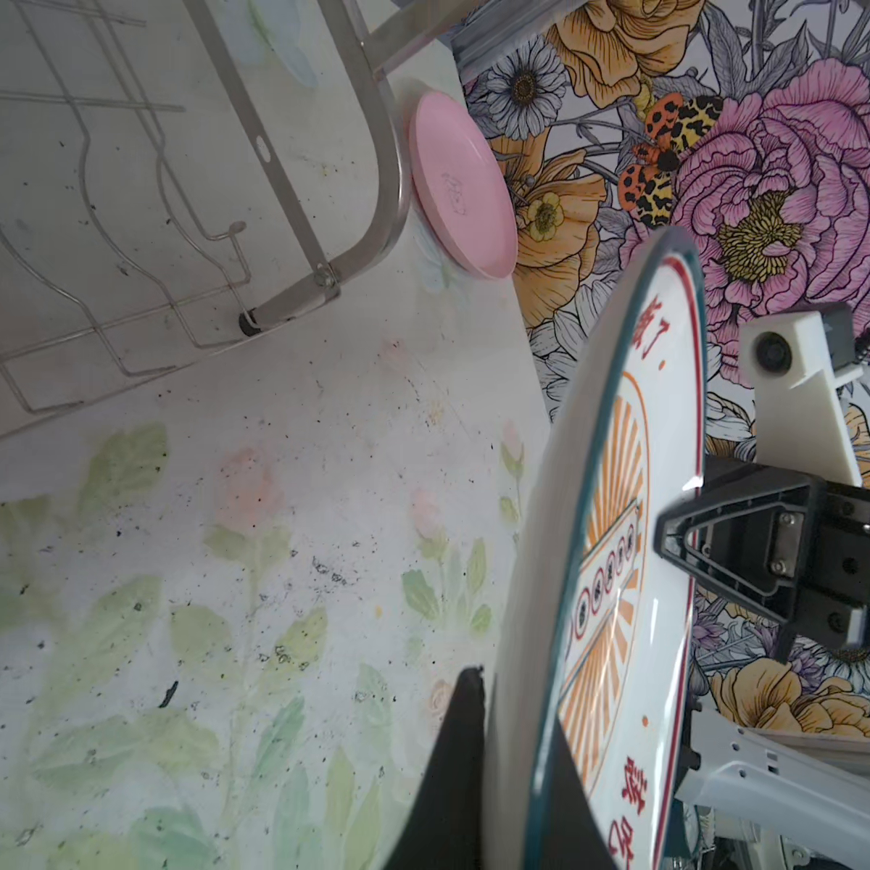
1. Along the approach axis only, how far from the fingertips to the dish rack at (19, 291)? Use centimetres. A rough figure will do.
About 16 centimetres, forward only.
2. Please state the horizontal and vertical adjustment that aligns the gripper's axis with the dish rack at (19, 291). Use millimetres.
It's 210 millimetres to the left and 38 millimetres up.
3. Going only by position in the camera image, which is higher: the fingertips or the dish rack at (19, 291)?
In the camera image, the dish rack at (19, 291) appears higher than the fingertips.
